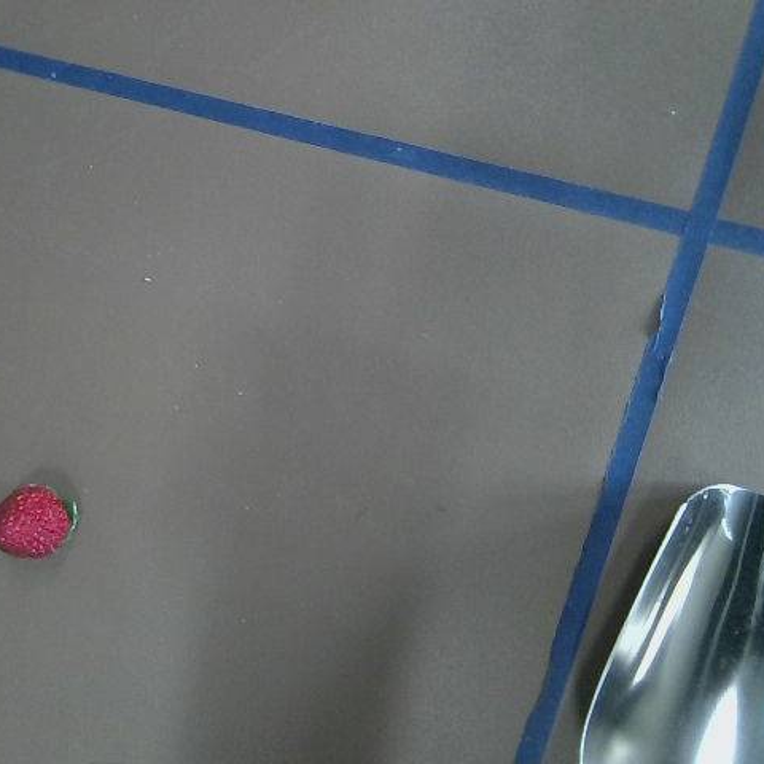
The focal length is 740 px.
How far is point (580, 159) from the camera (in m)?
0.298
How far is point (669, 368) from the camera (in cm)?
28.9
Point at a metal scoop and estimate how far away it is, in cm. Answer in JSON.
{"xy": [696, 683], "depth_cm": 26.8}
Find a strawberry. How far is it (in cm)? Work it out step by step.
Location: (32, 521)
Endpoints: (0, 504), (65, 541)
Size in pixels = √((65 - 0)² + (541 - 504)²) = 75 px
Actual size ≈ 3.1 cm
Distance from the camera = focal length × actual size / size in pixels = 740 × 3.1 / 75 = 30.6 cm
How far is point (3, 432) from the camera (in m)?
0.339
